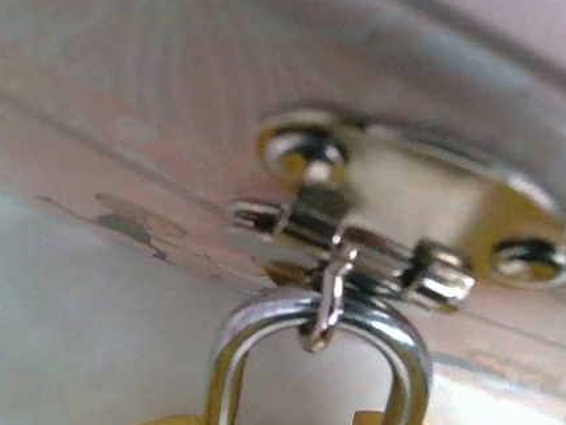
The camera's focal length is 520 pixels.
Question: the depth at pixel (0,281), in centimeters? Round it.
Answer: 9 centimeters

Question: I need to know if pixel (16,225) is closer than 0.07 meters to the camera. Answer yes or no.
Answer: no

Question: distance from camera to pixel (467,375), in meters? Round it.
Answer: 0.10 meters

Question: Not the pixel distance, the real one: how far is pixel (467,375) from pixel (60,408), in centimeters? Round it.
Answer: 8 centimeters

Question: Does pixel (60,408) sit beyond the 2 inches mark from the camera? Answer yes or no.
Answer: yes

